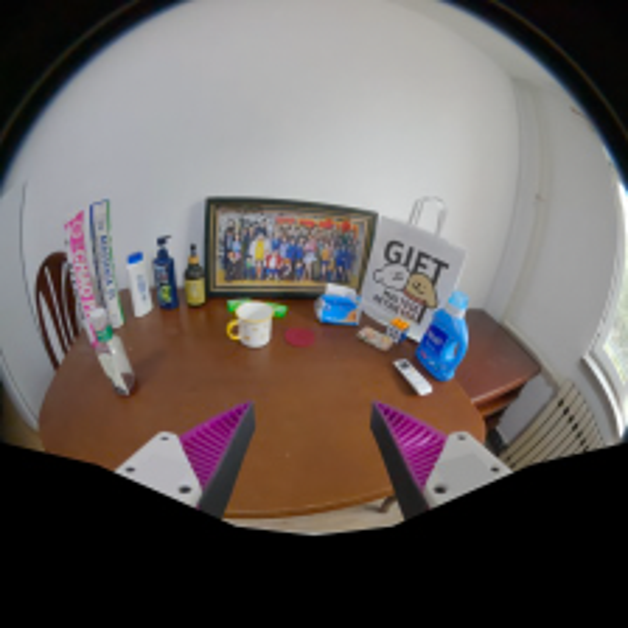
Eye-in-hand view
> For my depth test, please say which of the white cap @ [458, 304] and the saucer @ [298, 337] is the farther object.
saucer
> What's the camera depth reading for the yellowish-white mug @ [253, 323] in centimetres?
57.8
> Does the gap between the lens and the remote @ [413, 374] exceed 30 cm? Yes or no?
Yes.
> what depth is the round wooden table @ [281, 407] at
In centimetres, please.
48.0
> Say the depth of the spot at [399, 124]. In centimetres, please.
69.4
